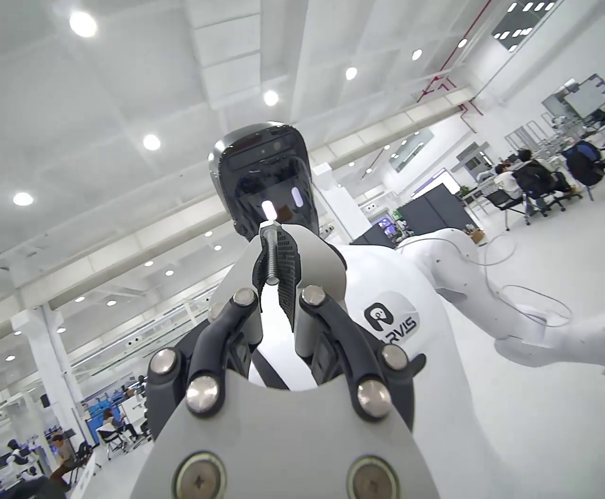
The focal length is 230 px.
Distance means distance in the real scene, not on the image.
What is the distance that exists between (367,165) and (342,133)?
4.328 ft

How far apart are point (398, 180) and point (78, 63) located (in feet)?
20.407

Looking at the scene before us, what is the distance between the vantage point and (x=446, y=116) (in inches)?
207.21

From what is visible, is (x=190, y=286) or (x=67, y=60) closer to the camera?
(x=67, y=60)

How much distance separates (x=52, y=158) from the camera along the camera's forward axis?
2672mm

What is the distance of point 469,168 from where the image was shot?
194.75 inches

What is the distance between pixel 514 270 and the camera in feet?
7.279

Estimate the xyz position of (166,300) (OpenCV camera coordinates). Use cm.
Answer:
(-317.7, 145.7, 581.4)

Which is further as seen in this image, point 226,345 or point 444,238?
point 444,238

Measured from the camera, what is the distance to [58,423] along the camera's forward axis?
3878 millimetres

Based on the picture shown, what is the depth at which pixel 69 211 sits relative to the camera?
3.393 metres

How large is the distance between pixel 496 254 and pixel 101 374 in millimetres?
7781

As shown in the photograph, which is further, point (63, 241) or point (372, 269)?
point (63, 241)

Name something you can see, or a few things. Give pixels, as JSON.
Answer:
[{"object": "threaded bolt", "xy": [272, 265]}]

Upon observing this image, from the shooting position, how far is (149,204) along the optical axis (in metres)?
4.027

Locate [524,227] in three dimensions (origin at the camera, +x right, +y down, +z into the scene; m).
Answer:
(3.300, -0.236, 2.909)

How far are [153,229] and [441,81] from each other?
7.328 meters

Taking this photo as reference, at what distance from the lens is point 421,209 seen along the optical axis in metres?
3.242
